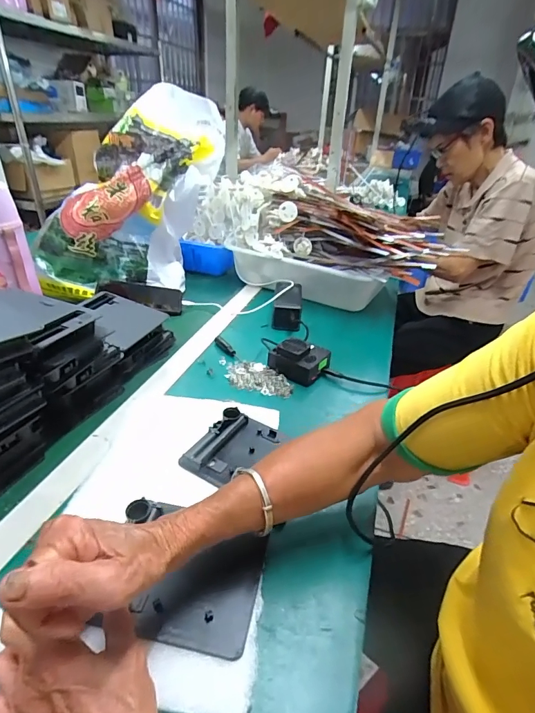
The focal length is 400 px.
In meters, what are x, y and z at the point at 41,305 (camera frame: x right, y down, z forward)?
(-0.267, -0.061, 0.477)

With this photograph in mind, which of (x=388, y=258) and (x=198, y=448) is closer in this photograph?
(x=198, y=448)

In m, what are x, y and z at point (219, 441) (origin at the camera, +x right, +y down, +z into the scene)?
(-0.055, 0.097, 0.462)

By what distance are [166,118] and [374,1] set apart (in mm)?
1319

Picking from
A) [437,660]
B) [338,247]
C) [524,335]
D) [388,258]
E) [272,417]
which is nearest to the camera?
[524,335]

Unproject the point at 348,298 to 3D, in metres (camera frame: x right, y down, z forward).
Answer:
(0.180, -0.130, 0.901)

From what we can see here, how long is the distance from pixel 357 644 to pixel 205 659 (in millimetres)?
114

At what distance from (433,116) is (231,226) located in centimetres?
64.1

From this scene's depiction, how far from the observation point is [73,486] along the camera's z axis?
0.427m

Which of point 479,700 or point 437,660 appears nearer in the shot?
point 479,700

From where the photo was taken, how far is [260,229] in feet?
2.815

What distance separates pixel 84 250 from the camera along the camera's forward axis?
2.506ft

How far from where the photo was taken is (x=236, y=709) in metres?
0.268

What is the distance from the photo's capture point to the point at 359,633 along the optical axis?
31.6cm

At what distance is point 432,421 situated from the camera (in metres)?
0.308

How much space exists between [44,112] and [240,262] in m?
1.698

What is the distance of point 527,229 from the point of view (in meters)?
1.067

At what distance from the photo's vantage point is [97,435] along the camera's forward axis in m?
0.488

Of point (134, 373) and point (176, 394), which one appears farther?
point (134, 373)

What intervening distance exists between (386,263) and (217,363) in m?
0.378

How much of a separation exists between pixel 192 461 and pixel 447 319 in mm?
1005

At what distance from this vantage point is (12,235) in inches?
23.06

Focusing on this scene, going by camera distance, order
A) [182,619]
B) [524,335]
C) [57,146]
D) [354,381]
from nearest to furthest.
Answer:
[524,335], [182,619], [354,381], [57,146]
